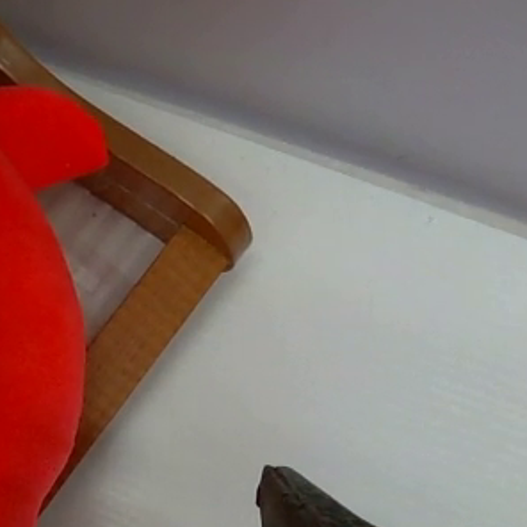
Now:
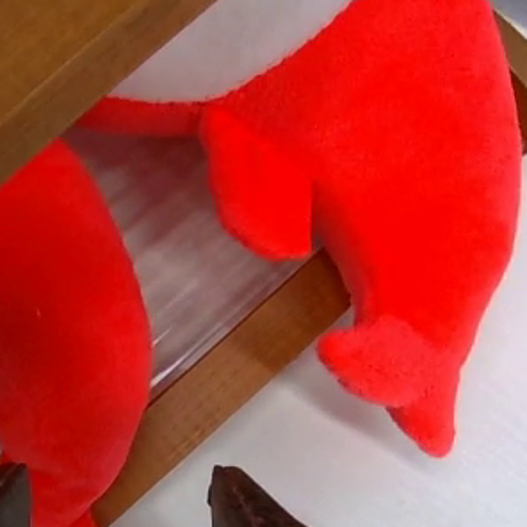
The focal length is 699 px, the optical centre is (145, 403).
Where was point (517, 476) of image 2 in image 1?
out of view
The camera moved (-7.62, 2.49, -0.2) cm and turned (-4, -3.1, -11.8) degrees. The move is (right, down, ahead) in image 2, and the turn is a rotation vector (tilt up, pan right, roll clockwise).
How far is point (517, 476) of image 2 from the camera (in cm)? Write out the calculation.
Same point in image 1: out of view, so can't triangulate
Depth by eye: about 23.3 cm
